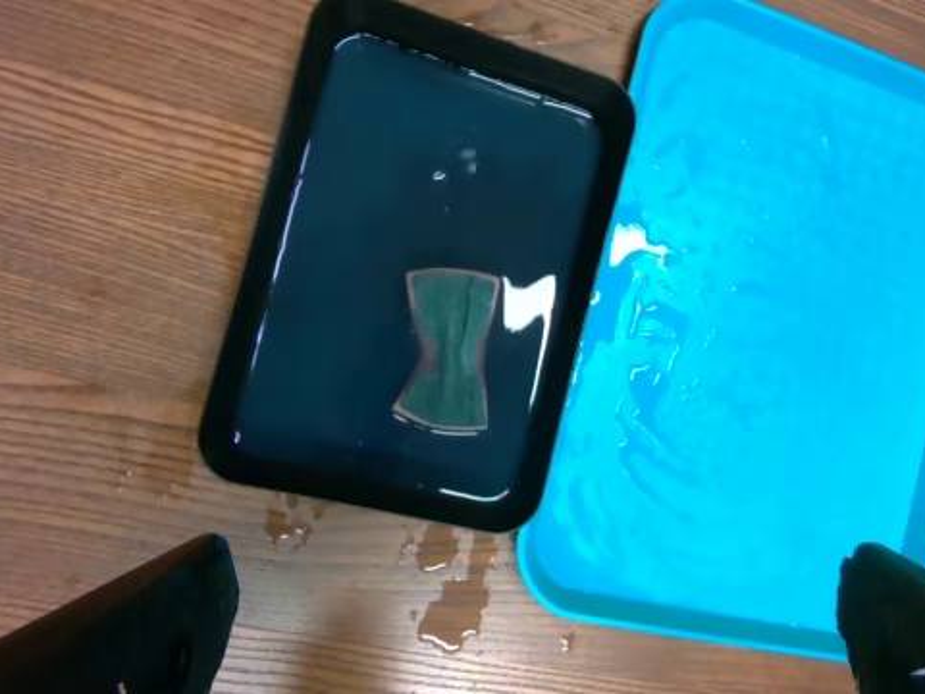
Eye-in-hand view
**Question:** How far is the blue plate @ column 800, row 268 beyond where the jaws currently end, along the gripper axis? In inches, please.
**Answer:** 13.4

**Question:** right of the claw: the blue plate? Reply YES or NO.
**Answer:** YES

